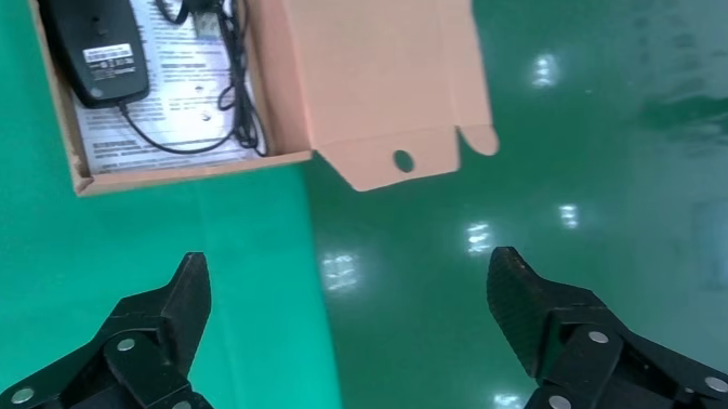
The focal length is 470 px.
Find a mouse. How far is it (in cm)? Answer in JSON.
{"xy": [84, 4], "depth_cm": 32.8}
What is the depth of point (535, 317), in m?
0.122
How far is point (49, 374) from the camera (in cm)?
9.7
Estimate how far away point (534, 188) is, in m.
0.575
